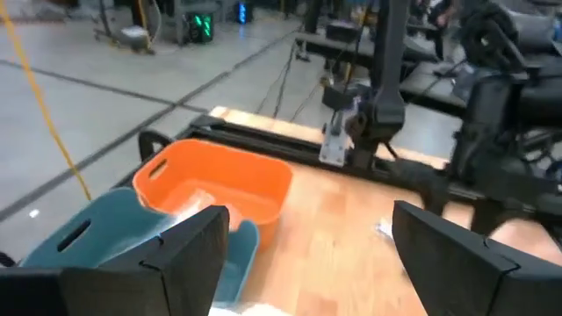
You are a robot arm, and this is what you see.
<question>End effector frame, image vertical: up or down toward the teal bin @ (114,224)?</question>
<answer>down</answer>
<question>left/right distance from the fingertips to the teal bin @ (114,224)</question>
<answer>left: 223 millimetres</answer>
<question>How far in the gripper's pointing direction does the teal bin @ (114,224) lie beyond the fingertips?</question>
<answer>around 209 millimetres</answer>
